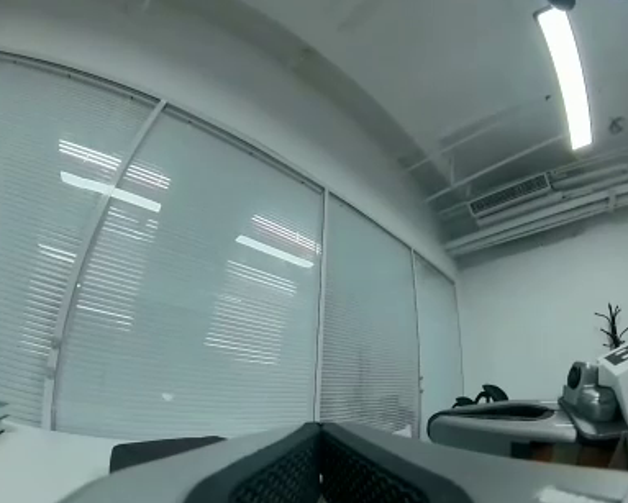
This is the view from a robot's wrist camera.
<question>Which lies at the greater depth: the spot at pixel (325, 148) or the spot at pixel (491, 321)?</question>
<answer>the spot at pixel (491, 321)</answer>
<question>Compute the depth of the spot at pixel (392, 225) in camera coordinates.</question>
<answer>~217 cm</answer>
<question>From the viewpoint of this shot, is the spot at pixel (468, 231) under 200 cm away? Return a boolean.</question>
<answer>false</answer>
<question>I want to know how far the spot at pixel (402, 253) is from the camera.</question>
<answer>~216 cm</answer>
